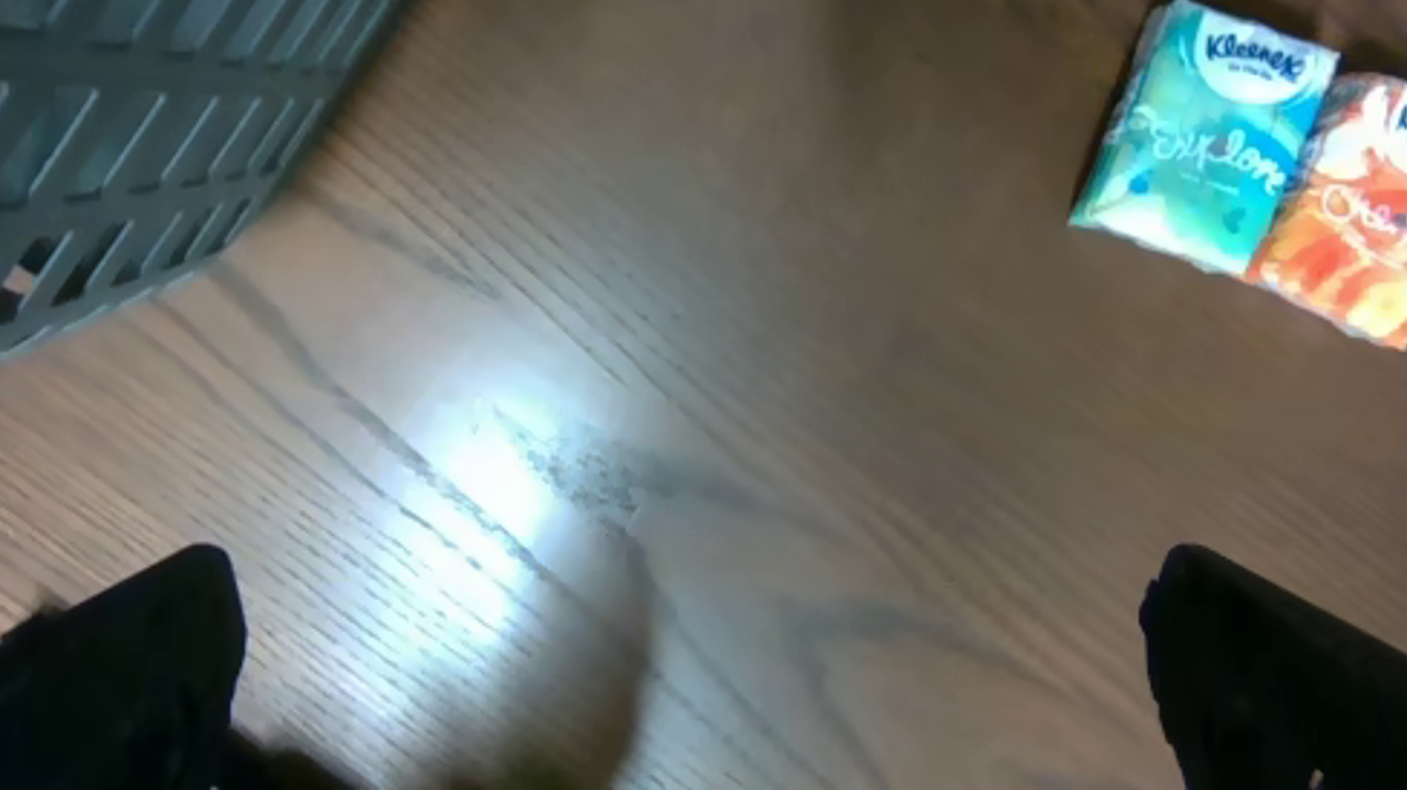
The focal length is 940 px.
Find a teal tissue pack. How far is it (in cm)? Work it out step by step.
Pixel: (1192, 174)
Endpoints: (1165, 253), (1246, 22)
Size in pixels = √((1246 − 1165)² + (253 − 22)²) = 245 px
True size ≈ 7.3 cm
Distance from the camera = focal length × true size ÷ size in pixels = 940 × 7.3 ÷ 245 = 28.0 cm
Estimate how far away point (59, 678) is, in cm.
6.9
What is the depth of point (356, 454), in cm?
34.1
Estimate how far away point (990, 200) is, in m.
0.318
